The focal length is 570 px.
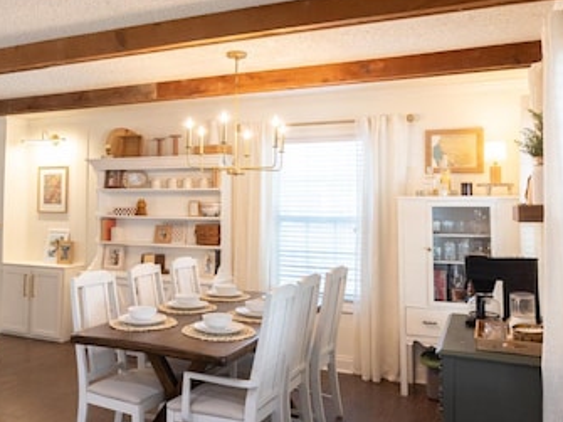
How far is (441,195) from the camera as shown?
4.84m

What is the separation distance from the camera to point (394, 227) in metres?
5.19

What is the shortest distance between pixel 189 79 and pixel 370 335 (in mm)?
2718

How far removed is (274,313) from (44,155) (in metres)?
4.71

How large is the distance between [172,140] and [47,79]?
156 cm

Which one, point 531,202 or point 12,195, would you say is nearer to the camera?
point 531,202

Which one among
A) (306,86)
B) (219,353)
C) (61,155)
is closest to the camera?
(219,353)

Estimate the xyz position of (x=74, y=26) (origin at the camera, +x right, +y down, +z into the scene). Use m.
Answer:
(-1.26, -1.13, 3.30)

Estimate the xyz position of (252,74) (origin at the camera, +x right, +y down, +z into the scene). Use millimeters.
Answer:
(-236, -1096, 4528)

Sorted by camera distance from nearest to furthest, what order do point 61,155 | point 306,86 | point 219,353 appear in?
1. point 219,353
2. point 306,86
3. point 61,155

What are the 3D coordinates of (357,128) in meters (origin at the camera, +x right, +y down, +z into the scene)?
(0.67, -0.75, 5.27)

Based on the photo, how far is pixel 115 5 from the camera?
9.78 feet

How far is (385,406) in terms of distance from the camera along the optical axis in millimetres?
4579

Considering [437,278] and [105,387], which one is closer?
[105,387]

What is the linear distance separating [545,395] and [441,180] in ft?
9.39

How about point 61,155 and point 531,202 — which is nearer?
point 531,202

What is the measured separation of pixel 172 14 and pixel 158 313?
192 cm

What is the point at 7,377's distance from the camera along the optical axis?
4718 millimetres

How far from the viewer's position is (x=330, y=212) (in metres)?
5.47

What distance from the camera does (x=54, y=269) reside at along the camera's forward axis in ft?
19.6

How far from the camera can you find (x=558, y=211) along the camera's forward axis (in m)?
2.29

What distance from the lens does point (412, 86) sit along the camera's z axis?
16.8 feet

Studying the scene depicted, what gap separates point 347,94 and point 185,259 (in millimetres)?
2121
